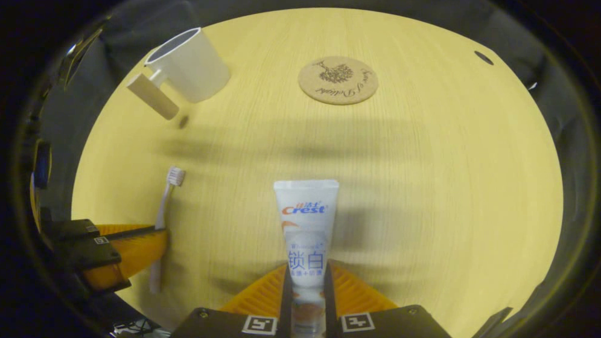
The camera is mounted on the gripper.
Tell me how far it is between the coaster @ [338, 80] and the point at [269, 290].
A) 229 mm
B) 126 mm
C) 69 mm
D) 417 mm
A
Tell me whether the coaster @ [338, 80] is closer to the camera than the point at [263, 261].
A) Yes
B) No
B
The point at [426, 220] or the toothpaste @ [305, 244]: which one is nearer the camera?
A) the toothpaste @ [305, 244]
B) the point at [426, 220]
A
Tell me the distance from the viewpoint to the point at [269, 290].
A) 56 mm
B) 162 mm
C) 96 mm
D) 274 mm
C
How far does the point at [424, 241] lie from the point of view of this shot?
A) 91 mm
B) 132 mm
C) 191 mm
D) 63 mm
B
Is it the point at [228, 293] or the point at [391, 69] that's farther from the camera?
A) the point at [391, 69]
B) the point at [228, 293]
A
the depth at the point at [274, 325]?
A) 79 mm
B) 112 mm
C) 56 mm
C
